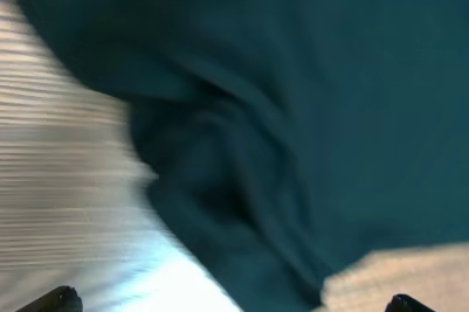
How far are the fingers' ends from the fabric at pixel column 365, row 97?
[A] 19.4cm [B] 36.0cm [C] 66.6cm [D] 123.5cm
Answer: A
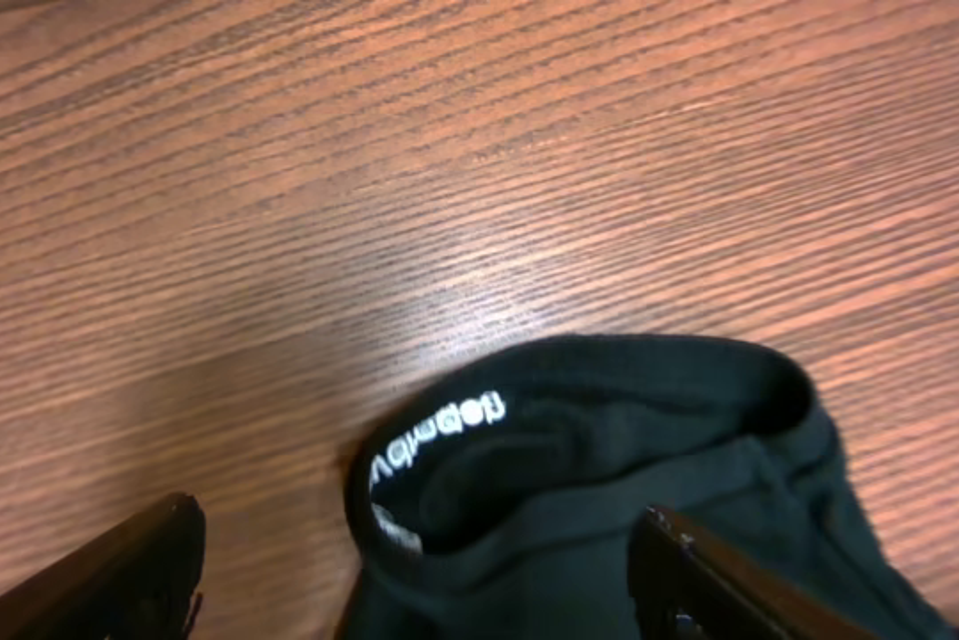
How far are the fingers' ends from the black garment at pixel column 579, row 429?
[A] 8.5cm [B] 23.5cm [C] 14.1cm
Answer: A
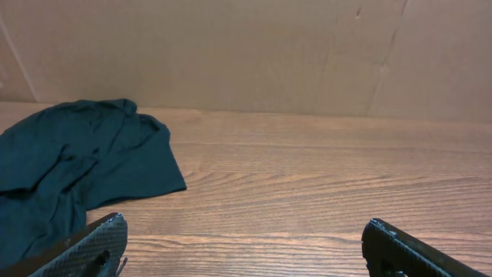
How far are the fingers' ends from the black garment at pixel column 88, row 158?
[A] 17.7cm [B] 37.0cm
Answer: B
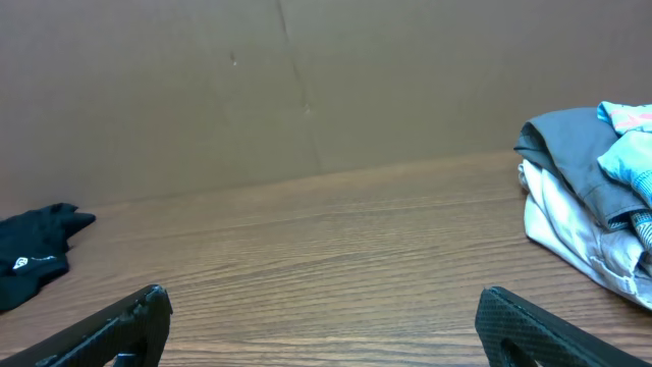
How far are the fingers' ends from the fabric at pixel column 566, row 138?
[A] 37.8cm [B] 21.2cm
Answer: A
